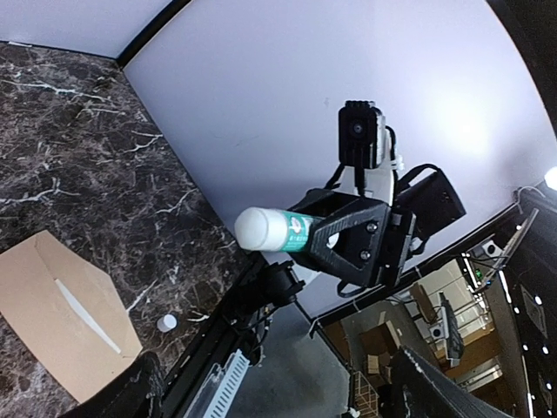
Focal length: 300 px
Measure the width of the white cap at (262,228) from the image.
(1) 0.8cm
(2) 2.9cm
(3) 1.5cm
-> (2) 2.9cm
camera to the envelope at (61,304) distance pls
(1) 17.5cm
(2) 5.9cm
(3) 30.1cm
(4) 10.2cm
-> (3) 30.1cm
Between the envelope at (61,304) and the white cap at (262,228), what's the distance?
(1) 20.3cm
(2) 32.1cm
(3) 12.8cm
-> (2) 32.1cm
